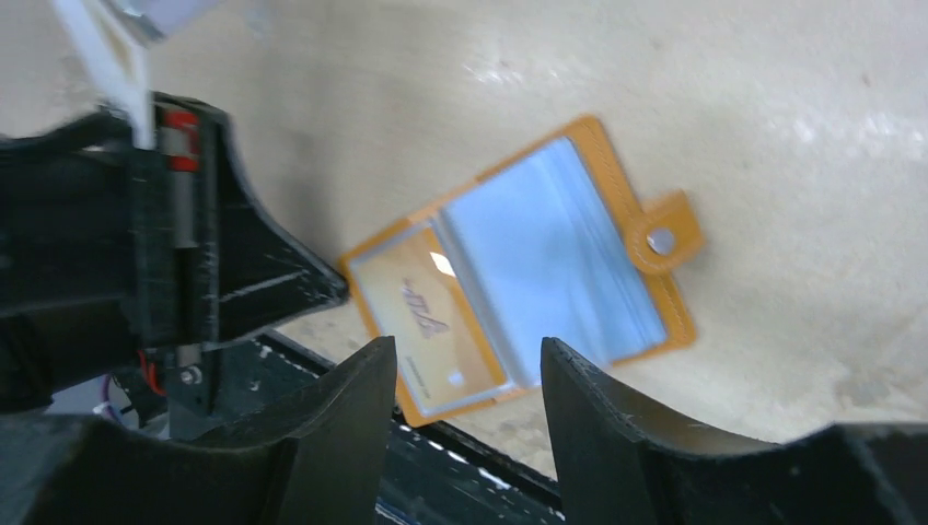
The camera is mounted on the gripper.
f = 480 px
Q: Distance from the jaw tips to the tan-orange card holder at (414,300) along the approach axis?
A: Projected onto the approach axis, the distance from the fingertips to the tan-orange card holder comes to 7.9 centimeters.
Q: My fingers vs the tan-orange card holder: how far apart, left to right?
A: The horizontal offset in the image from the tool tip to the tan-orange card holder is 2.9 centimeters left.
